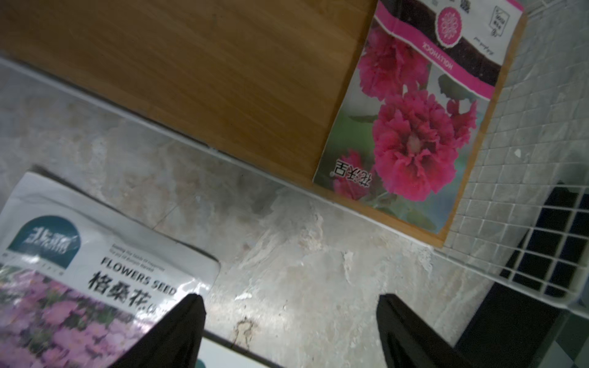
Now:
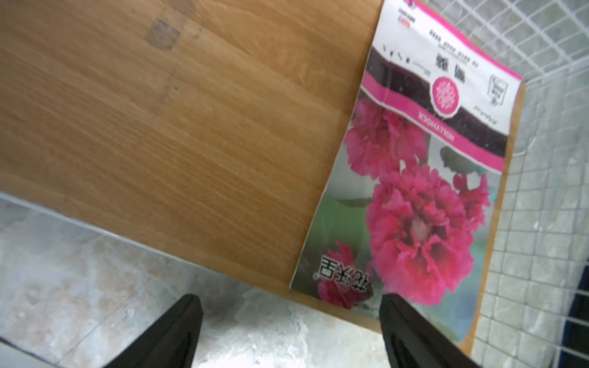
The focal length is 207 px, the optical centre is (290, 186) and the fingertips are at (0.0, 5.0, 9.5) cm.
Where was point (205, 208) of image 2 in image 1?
[249, 119]
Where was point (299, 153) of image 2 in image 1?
[320, 76]
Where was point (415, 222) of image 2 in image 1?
[411, 137]
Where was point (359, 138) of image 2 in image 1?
[370, 64]
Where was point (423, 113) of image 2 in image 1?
[427, 43]
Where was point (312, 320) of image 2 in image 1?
[326, 213]
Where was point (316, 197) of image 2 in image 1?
[333, 113]
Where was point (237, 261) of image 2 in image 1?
[273, 160]
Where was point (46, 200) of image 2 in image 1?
[138, 107]
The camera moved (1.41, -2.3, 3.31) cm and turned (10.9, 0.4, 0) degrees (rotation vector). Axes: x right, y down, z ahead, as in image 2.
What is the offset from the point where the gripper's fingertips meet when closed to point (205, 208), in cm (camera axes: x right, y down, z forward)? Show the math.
In image 1: (249, 119)
Lens distortion: small, but non-square pixels can throw off triangulation
Depth by eye ≈ 10.5 cm
Right of the camera = (x − centre x) × depth ÷ focal length = (205 − 290) × 10.5 ÷ 207 = -4.3 cm
Down from the camera = (y − centre y) × depth ÷ focal length = (208 − 186) × 10.5 ÷ 207 = 1.1 cm
From the fingertips = (right, down, depth) − fingertips = (-4.3, 1.1, 10.5) − (0.0, 5.0, 9.5) = (-4.3, -3.9, 1.0) cm
If I closed now, would that point be between the fingertips? no
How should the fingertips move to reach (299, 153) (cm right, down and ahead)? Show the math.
In image 1: (320, 76)
Lens distortion: small, but non-square pixels can throw off triangulation
Depth by eye ≈ 11.8 cm
Right of the camera = (x − centre x) × depth ÷ focal length = (299 − 290) × 11.8 ÷ 207 = 0.5 cm
Down from the camera = (y − centre y) × depth ÷ focal length = (153 − 186) × 11.8 ÷ 207 = -1.9 cm
From the fingertips = (right, down, depth) − fingertips = (0.5, -1.9, 11.8) − (0.0, 5.0, 9.5) = (0.5, -6.9, 2.3) cm
If I closed now, would that point be between the fingertips? no
